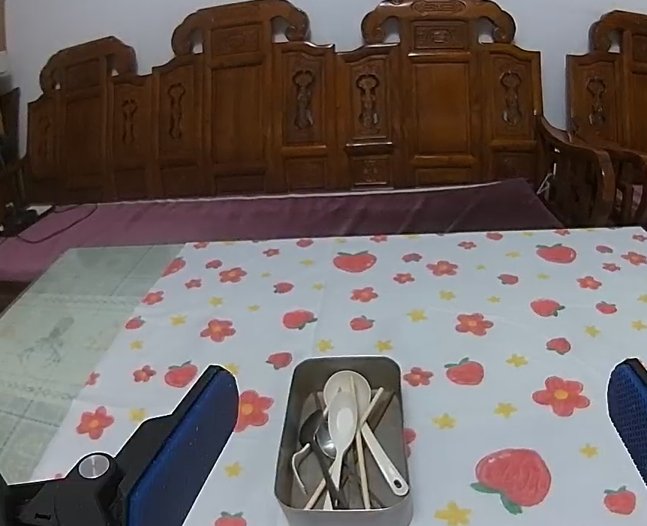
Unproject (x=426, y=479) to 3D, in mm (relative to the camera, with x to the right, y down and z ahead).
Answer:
(95, 222, 424)

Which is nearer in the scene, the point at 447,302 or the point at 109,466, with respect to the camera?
the point at 109,466

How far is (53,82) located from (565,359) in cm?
205.7

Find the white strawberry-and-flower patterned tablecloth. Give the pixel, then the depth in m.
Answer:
(501,328), 0.623 m

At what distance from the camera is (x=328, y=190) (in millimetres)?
1555

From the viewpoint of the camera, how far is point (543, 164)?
137.0 centimetres

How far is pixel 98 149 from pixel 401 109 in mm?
1198

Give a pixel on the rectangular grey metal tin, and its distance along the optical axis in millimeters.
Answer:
[344,448], 449 millimeters

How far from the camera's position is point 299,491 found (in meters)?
0.431

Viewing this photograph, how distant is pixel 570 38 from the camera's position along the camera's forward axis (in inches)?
51.59

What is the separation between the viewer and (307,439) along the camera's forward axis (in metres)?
0.488

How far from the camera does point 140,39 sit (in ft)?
5.082

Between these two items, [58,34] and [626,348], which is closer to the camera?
[626,348]

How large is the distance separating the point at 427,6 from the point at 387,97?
346 millimetres

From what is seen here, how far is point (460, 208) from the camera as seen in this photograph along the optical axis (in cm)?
129.3

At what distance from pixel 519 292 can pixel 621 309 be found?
17.2 cm

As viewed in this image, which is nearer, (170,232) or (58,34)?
(170,232)

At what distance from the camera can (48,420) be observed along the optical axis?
539mm

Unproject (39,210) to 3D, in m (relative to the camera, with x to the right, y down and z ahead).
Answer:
(-1.209, -0.192, 1.662)
